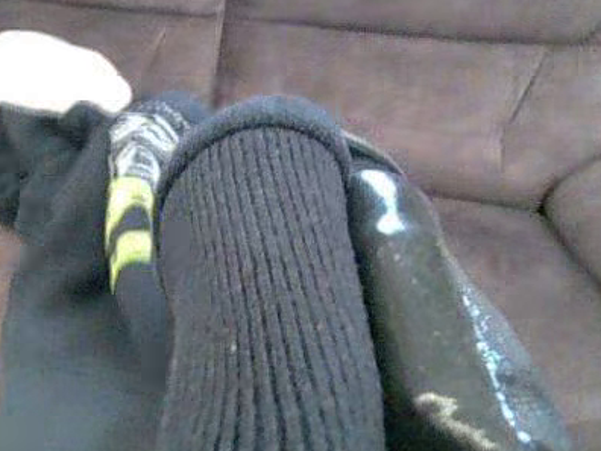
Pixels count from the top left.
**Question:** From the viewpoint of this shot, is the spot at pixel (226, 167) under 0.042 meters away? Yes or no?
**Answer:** no

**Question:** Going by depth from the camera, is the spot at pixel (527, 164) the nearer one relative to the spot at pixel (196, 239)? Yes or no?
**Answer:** no

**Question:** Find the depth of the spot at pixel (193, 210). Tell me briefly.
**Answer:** Looks like 0.070 meters.

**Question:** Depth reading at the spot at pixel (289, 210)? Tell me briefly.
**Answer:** 0.067 meters or so.

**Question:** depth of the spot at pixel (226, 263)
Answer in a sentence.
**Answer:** I'd estimate 0.064 meters.

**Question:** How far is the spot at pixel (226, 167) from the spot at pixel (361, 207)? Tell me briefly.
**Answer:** Close to 0.017 meters.

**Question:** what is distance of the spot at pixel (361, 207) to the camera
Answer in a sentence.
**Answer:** It's about 0.074 meters away.

